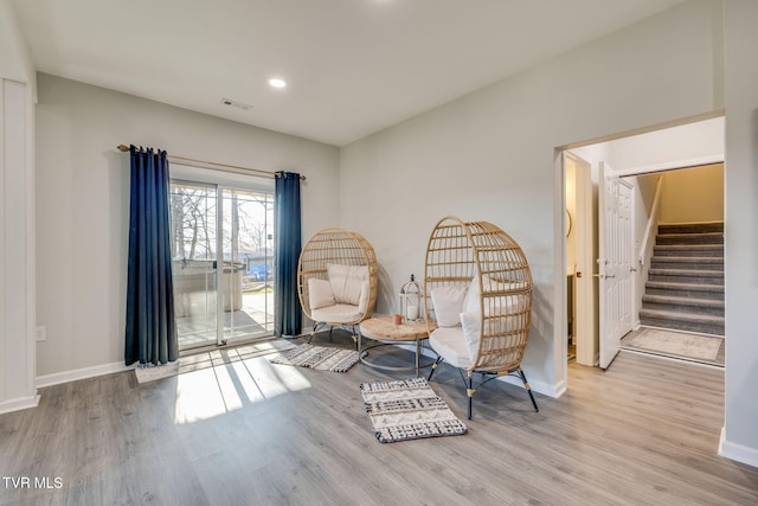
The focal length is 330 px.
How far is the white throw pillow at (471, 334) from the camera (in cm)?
234.6
